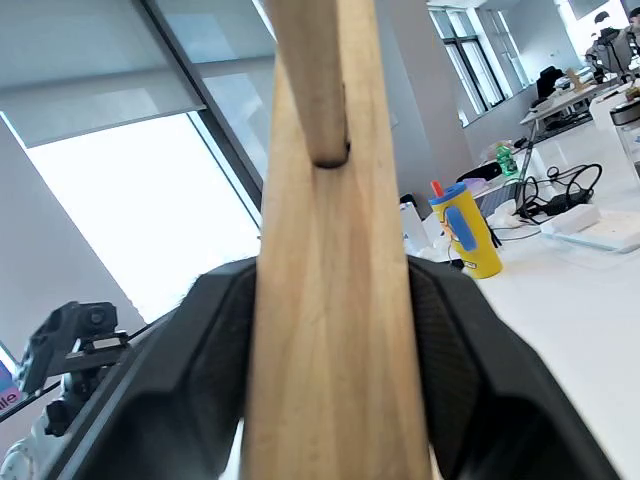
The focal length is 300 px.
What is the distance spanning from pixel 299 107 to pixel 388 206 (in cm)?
3.4

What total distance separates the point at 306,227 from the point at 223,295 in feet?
0.092

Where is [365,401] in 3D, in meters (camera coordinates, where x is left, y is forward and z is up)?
(-0.009, 0.067, -0.033)

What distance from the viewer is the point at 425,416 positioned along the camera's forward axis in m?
0.068

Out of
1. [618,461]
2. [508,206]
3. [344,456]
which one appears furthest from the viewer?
[508,206]

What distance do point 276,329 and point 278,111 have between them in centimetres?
6.8

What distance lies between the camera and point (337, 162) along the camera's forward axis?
8.6 centimetres

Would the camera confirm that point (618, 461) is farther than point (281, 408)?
Yes

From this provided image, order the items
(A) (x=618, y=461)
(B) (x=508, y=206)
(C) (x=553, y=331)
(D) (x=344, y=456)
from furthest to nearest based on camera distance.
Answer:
(B) (x=508, y=206) > (C) (x=553, y=331) > (A) (x=618, y=461) > (D) (x=344, y=456)

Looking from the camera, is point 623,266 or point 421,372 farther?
point 623,266

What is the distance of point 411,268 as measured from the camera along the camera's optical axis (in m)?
0.079

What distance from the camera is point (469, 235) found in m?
0.635

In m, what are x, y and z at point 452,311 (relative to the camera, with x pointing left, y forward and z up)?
(-0.026, 0.061, -0.011)

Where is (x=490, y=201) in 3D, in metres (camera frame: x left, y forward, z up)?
(-0.626, 1.146, 0.200)

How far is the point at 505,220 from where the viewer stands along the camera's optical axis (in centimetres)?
86.3

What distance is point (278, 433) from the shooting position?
0.220 feet

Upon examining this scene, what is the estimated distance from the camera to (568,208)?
73.9cm

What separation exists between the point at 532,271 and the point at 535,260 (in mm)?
44

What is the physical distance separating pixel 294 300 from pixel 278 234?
0.019 meters

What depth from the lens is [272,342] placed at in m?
0.073

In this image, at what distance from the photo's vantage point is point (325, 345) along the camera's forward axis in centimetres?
7.2

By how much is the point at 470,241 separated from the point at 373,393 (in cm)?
64.6
